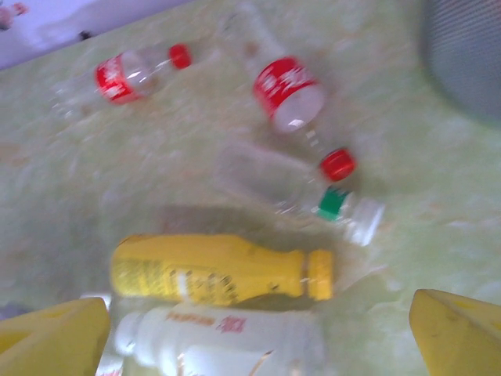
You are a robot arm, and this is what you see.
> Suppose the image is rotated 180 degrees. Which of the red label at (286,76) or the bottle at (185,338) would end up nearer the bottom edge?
The red label.
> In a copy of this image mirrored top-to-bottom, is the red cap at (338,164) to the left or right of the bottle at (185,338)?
Right.
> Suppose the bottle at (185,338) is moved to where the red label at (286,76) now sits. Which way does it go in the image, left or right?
Right.
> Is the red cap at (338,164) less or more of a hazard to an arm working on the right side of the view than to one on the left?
More.
